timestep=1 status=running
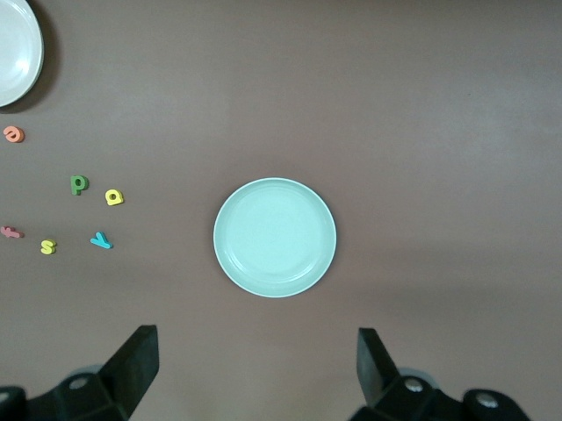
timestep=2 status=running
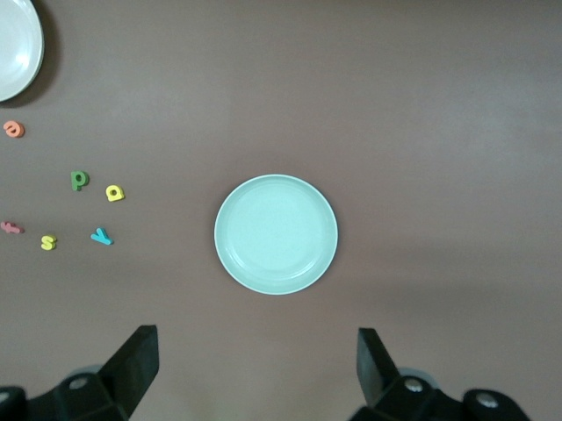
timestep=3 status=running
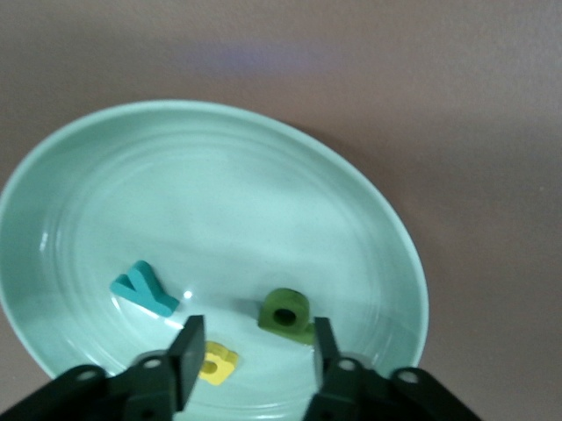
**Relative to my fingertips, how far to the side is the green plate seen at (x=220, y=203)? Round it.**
2 centimeters to the left

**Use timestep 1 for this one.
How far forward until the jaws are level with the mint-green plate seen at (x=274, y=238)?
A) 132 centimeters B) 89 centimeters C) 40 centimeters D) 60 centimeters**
C

